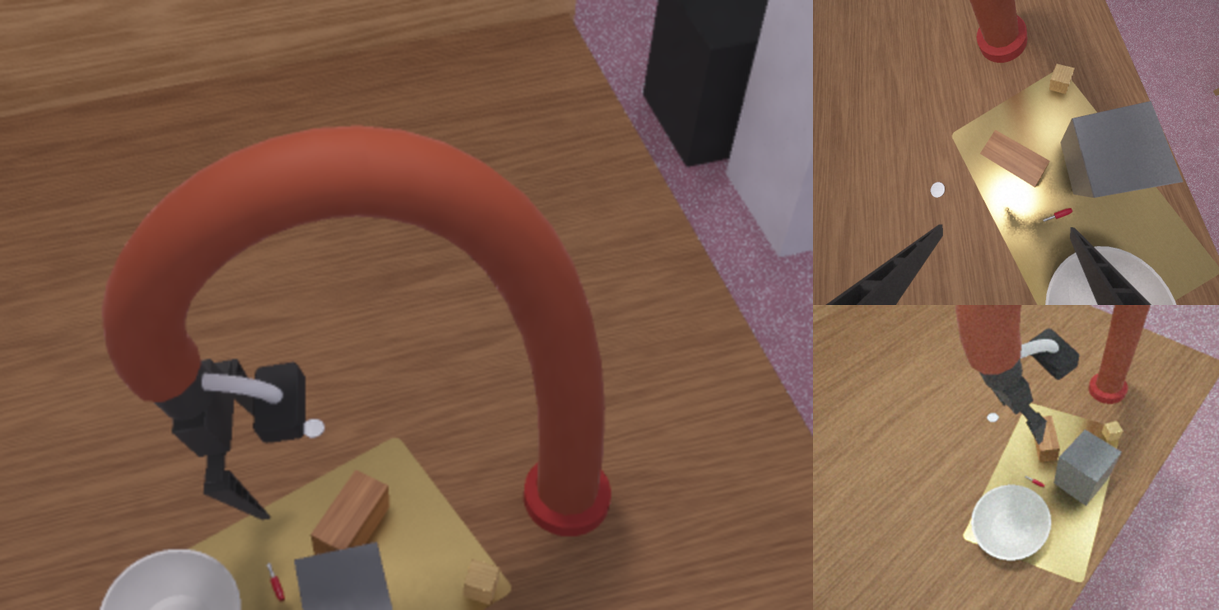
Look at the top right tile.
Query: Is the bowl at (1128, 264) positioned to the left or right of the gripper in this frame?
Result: Right
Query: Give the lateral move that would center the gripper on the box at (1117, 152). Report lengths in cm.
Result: Right by 10.2 cm
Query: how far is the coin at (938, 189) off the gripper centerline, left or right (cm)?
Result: Left by 12.2 cm
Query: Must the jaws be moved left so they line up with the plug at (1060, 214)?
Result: No
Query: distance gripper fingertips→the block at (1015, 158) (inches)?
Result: 4.5 in
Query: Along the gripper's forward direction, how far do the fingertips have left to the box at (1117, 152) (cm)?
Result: 4.5 cm
